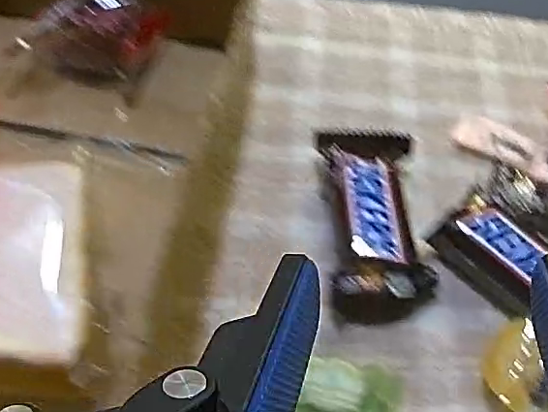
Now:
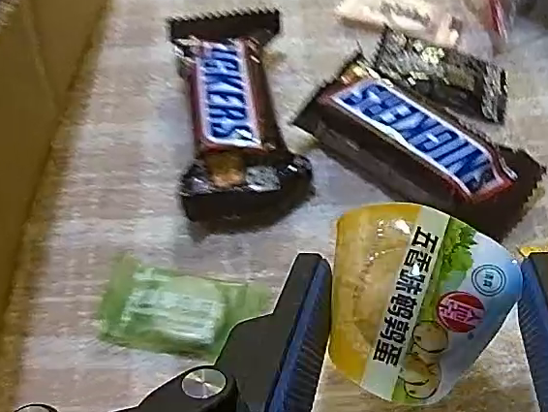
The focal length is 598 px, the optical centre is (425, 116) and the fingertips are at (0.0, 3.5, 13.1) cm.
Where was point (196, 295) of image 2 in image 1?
[344, 376]
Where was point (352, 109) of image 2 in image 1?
[475, 234]
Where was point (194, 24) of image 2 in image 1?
[338, 138]
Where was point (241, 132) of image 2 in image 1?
[387, 246]
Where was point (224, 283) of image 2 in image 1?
[362, 367]
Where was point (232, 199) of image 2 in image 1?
[375, 300]
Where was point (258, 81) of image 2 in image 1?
[398, 201]
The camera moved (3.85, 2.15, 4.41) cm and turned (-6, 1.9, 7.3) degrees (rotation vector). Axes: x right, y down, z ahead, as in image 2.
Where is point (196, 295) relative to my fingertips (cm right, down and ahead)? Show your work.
In image 1: (344, 376)
Lens distortion: too large to triangulate
Estimated depth ~ 15.0 cm
Right of the camera ~ -6.3 cm
Down from the camera ~ 4.9 cm
Offset = (right, down, depth) - fingertips = (-6.3, 4.9, 15.0) - (0.0, 3.5, 13.1) = (-6.3, 1.4, 1.9) cm
Would closing now pinch that exact spot? no
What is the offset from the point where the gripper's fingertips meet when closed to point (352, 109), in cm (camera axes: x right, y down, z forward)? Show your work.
In image 1: (475, 234)
Lens distortion: small
Corrected for the turn = (475, 234) rotated by (6, -1.9, -7.3) degrees = (465, 164)
Shift in x = 465 - 352 = 113 px
Pixels from centre = 465 - 425 = 40 px
Depth = (focal length * move right - pixels from centre * move ahead) / shift = (598 * 3.85 - 40 * 4.41) / 113 = (2302.3 - 176.4) / 113 = 2125.9 / 113 = 18.8 cm
Right of the camera = (x - centre x) * depth / focal length = (352 - 425) * 18.8 / 598 = -2.3 cm
Down from the camera = (y - centre y) * depth / focal length = (109 - 116) * 18.8 / 598 = -0.2 cm
Offset = (right, down, depth) - fingertips = (-2.3, -0.2, 18.8) - (0.0, 3.5, 13.1) = (-2.3, -3.7, 5.7) cm
Would closing now pinch that exact spot? no
